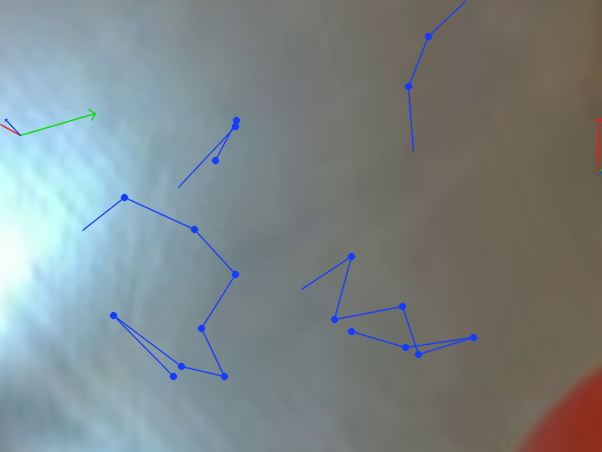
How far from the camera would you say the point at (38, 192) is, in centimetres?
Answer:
27.1cm
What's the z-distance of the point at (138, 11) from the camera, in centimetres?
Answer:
25.7cm
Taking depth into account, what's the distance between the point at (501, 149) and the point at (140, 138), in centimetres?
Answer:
10.4cm
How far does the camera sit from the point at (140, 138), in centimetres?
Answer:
26.5cm
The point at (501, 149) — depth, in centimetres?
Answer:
25.9cm
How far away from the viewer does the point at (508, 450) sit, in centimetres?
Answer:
28.0cm
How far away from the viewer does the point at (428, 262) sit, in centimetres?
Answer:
26.8cm
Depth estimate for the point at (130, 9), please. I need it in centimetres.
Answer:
25.7cm
